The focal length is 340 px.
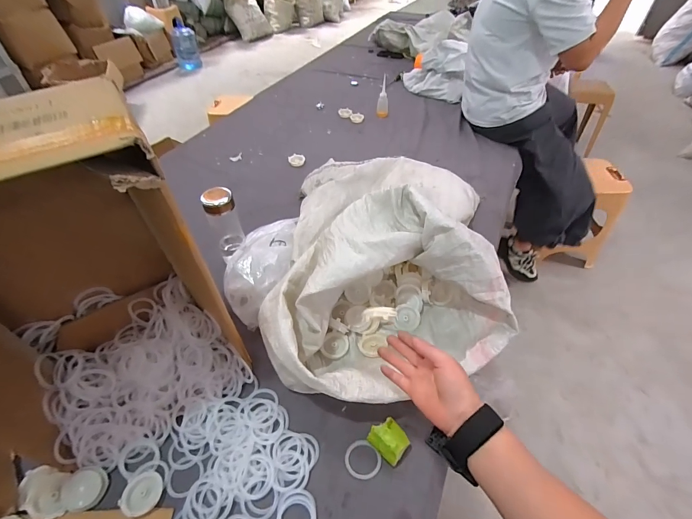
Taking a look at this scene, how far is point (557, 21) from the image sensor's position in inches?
38.47

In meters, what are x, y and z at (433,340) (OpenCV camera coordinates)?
(0.178, 0.165, 0.685)

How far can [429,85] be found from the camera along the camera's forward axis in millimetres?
1639

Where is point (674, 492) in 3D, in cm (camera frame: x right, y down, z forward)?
(120.2, 85.4, 122.8)

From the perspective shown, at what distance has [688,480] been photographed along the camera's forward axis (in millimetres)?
1217

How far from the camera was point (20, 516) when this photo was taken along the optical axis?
49.6 cm

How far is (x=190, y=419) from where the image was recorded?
1.945 ft

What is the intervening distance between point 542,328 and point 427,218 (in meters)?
1.353

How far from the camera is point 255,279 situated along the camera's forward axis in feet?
2.358

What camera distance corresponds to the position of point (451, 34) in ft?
6.167

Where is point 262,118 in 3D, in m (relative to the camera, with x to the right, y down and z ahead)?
(-0.367, -0.619, 1.472)

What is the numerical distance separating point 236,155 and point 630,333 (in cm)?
179.6

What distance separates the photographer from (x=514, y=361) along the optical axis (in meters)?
1.317

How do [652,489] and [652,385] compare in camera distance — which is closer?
[652,489]

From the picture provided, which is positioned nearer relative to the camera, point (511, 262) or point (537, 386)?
point (537, 386)

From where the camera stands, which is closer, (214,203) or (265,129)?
(214,203)

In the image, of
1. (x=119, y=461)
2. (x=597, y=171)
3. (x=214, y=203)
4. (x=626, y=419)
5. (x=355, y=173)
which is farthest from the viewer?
(x=597, y=171)

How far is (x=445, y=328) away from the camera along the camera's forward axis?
699mm

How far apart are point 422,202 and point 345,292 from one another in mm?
267

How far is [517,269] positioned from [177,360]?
61.26 inches

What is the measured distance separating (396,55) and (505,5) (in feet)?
3.782

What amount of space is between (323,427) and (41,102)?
23.46 inches

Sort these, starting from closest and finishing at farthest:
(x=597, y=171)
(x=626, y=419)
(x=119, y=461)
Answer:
(x=119, y=461), (x=626, y=419), (x=597, y=171)
